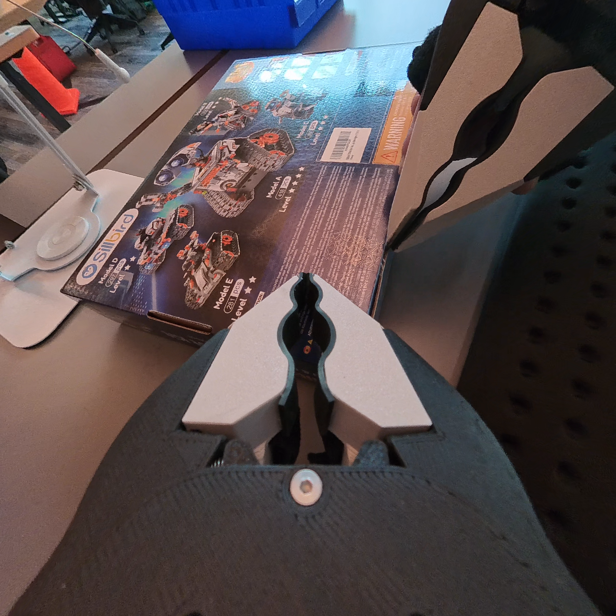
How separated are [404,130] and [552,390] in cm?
19.3

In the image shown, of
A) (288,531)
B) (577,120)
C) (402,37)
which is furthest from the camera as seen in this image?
(402,37)

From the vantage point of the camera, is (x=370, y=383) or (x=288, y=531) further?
(x=370, y=383)

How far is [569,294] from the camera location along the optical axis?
15.6cm

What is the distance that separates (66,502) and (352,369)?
237 mm

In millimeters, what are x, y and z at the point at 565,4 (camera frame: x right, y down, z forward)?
(100, -118, 100)

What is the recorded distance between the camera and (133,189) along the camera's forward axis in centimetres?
32.4

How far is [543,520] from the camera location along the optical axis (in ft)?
0.382

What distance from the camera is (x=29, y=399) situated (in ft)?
0.729

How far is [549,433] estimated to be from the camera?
0.425 feet

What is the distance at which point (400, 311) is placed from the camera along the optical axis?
193mm

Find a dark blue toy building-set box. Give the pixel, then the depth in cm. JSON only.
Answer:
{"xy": [300, 200], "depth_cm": 18.2}

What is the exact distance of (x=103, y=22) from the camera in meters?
2.806

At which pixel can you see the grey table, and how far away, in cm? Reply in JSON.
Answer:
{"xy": [66, 383], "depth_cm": 22.2}

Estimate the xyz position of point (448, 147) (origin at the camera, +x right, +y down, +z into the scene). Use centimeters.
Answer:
(6.6, -7.5, 12.1)

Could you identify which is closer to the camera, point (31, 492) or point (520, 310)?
point (520, 310)

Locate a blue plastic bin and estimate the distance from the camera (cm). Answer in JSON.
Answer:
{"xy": [240, 23], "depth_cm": 41.6}

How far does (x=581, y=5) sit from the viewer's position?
3.87 inches

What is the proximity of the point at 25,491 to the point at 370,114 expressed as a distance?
38.6 cm

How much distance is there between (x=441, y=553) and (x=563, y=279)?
0.627ft
